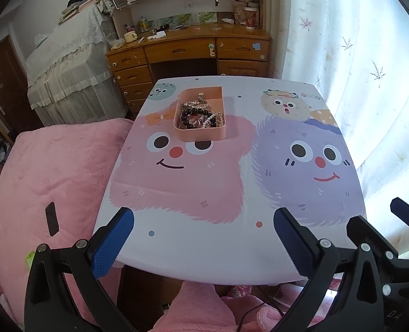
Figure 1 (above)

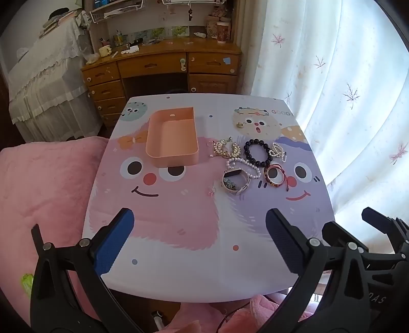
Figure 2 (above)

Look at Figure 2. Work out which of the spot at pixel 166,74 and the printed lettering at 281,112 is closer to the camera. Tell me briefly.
It looks like the printed lettering at 281,112 is nearer.
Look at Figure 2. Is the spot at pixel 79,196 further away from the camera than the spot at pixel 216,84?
no
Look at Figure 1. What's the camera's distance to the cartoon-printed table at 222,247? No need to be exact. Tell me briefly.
It's about 289 mm away.
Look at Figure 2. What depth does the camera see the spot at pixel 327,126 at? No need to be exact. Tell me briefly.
I'd estimate 353 mm.
